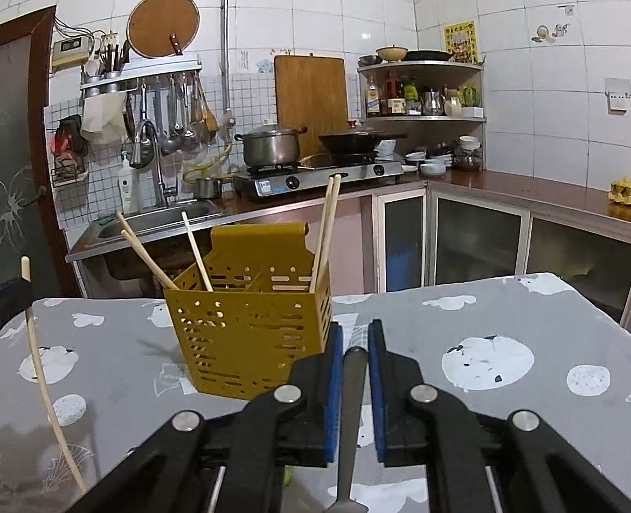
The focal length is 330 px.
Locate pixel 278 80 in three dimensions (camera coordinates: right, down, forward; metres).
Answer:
(-0.214, -0.911, 1.554)

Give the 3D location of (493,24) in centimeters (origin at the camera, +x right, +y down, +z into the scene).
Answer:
(98.2, -133.4, 134.8)

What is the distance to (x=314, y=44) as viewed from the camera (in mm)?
1593

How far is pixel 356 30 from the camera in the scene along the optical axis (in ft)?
5.502

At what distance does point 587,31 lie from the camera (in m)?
0.896

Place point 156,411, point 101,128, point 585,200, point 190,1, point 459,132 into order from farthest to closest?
point 459,132
point 190,1
point 101,128
point 585,200
point 156,411

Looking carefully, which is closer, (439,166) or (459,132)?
(439,166)

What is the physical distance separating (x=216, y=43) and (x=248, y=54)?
182 mm

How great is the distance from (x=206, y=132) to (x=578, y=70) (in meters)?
1.848

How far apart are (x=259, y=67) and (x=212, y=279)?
152.4 centimetres

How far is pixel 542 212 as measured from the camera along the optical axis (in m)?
0.980

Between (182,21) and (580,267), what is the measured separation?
203.8cm

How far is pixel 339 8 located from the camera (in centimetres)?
158.1

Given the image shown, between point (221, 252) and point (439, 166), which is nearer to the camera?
point (221, 252)

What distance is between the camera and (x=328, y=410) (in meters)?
0.080

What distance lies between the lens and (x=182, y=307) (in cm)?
29.6

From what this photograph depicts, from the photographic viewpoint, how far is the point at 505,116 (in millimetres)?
1523

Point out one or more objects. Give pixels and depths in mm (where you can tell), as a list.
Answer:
- yellow caddy (245, 319): 286 mm
- metal utensil (349, 449)
